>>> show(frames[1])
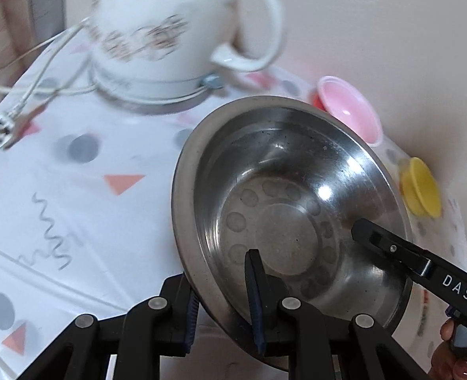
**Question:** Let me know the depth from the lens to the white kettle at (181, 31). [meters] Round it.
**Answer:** 0.16

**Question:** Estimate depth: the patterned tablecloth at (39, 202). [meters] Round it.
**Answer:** 0.16

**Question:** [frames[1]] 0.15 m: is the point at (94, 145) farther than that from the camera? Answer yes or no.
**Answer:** Yes

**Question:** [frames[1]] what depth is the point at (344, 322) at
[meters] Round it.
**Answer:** 0.07

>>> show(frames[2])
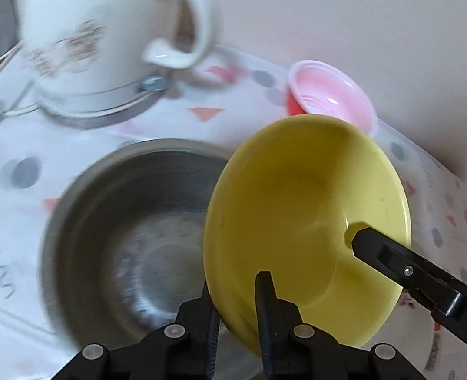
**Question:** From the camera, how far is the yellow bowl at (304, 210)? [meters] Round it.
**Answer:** 0.15

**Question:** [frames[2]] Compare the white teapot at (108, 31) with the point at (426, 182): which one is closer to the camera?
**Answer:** white teapot at (108, 31)

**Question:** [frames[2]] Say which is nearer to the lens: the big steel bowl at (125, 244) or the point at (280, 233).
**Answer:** point at (280, 233)

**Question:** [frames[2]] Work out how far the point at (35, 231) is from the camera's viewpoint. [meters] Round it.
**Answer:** 0.17

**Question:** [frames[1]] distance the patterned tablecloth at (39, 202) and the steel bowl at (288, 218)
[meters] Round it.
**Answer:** 0.21

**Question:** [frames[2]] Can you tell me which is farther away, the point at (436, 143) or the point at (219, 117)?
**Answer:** point at (436, 143)

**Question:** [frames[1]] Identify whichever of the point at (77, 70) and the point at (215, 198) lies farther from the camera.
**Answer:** point at (77, 70)

